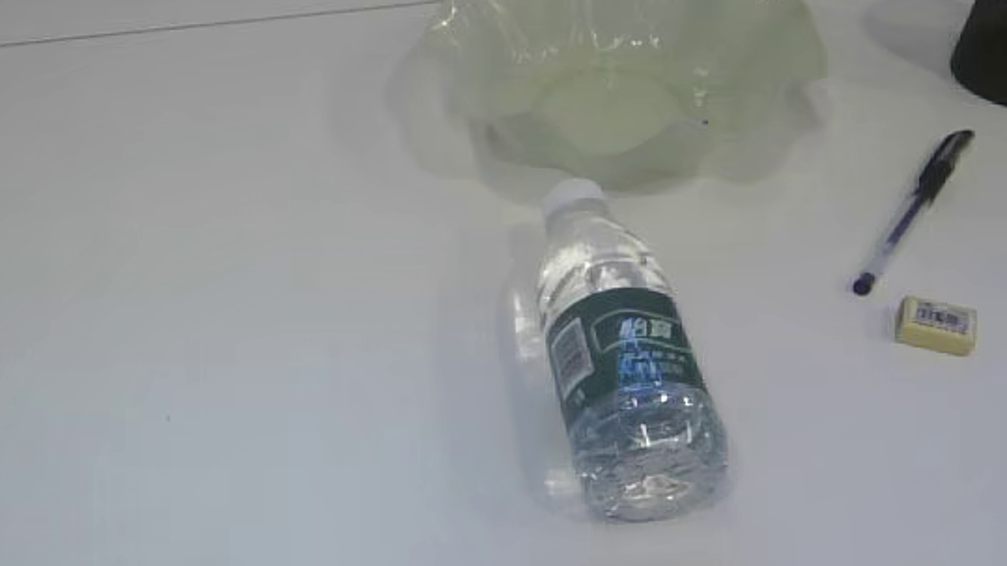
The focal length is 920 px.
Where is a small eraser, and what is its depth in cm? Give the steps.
Location: (936, 324)
Endpoints: (931, 349), (941, 303)
Apparent size = √((941 − 931)² + (349 − 303)²) = 47 px
Real size ≈ 2.3 cm
Depth = focal length × real size ÷ apparent size = 920 × 2.3 ÷ 47 = 45.0 cm
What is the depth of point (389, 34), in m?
0.634
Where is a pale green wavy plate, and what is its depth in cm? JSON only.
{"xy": [634, 66], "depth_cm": 58.7}
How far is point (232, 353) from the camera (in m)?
0.459
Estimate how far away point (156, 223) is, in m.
0.524
